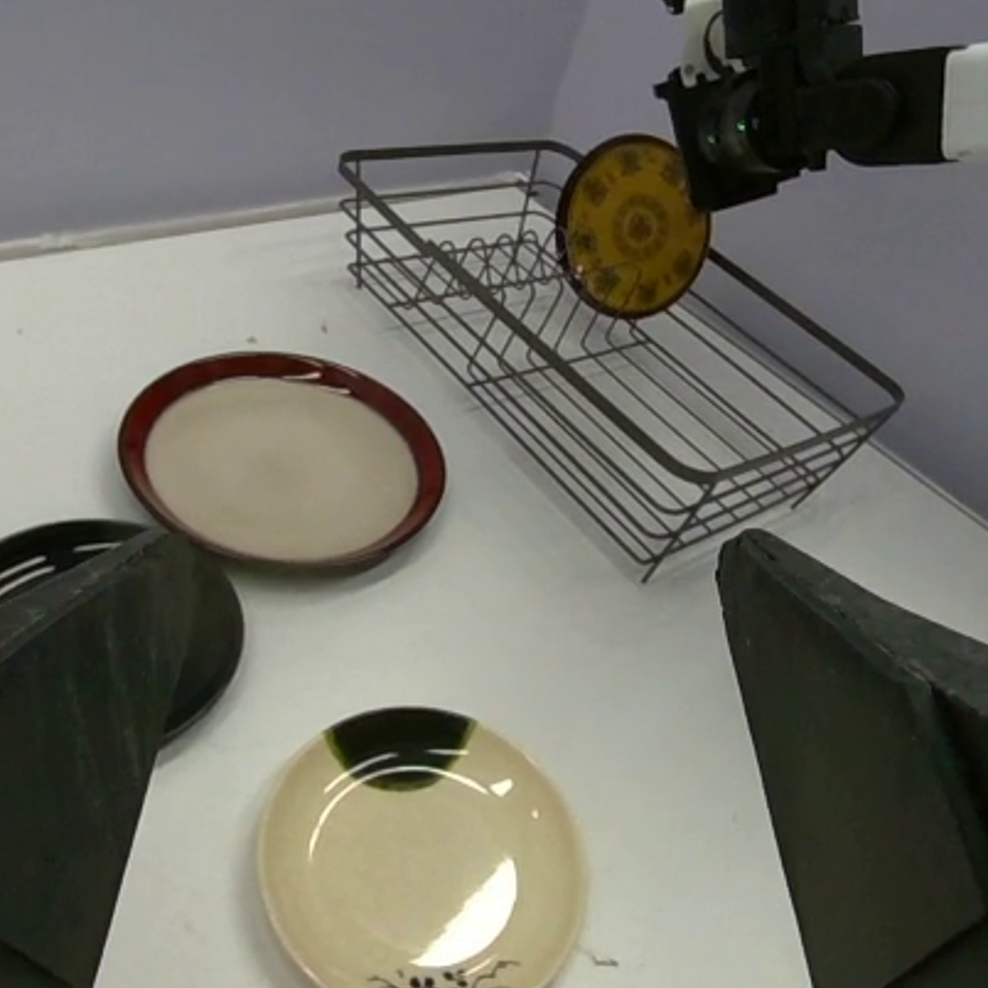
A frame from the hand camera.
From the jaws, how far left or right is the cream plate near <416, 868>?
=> left by 29 mm
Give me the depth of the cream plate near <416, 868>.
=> around 439 mm
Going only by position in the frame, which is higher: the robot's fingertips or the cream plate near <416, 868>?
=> the robot's fingertips
